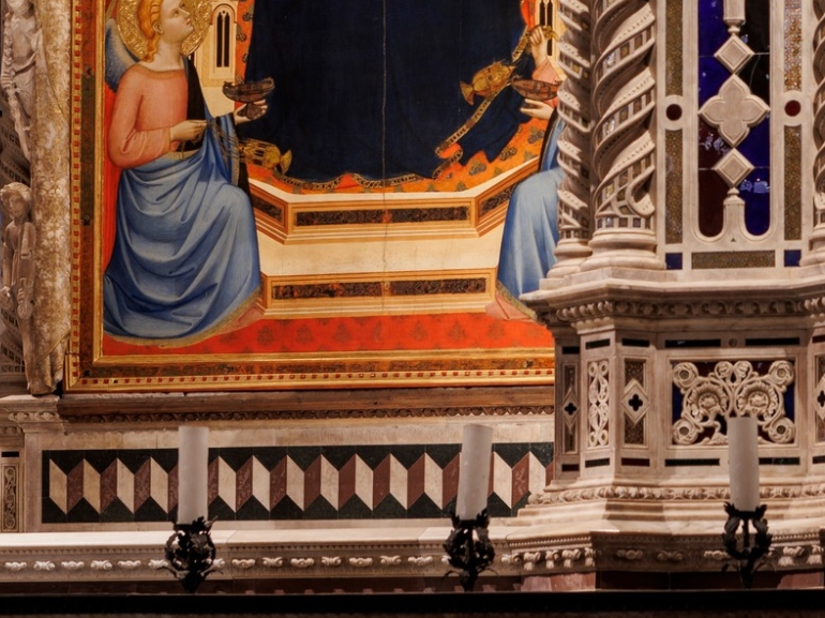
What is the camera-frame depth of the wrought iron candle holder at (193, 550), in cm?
993.8
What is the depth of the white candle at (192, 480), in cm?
1032.8
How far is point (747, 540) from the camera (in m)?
9.328
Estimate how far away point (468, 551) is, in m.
9.680
